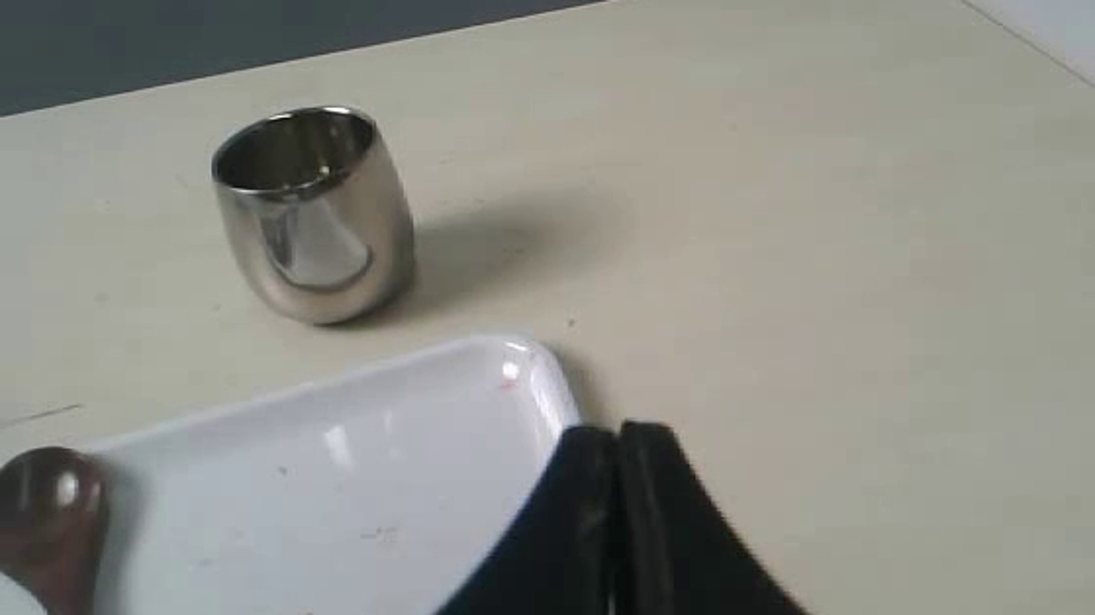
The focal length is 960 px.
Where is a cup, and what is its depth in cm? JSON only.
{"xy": [316, 216], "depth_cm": 37.2}
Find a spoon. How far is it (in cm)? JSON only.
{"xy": [57, 559], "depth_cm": 31.8}
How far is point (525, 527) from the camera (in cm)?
8.9
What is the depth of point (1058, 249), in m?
0.401
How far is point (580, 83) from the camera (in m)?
0.568
